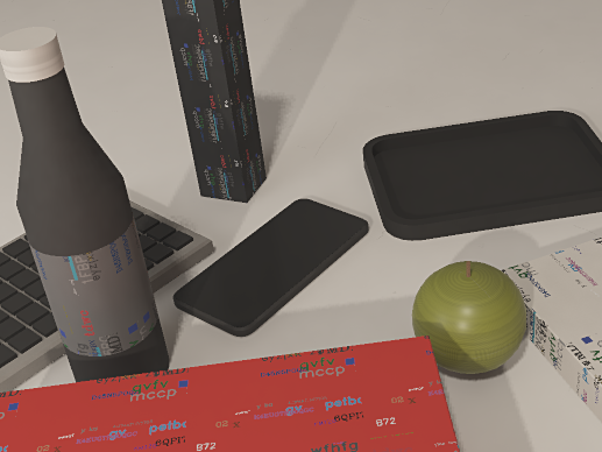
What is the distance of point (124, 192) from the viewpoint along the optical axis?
1.753 feet

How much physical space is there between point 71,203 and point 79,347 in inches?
4.03

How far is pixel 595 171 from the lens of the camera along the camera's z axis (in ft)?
2.42

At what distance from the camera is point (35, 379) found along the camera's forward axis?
0.62 meters

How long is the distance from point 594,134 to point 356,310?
275 millimetres

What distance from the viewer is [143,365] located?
1.916 ft

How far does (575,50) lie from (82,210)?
59.5 centimetres

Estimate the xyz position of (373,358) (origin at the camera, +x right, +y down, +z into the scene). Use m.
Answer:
(0.039, 0.071, 0.505)

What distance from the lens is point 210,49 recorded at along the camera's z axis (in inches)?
27.03

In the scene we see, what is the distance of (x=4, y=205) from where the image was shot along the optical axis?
797 millimetres

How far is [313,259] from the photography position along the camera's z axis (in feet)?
2.22

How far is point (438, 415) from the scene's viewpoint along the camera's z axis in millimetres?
466

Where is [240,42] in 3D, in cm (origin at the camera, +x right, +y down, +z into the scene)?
(-4.6, -13.8, 70.8)

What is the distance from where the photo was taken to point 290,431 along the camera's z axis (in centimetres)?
46.9

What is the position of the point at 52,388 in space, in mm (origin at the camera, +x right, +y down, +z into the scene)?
(-133, 87, 514)

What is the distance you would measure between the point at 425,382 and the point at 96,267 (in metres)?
0.19
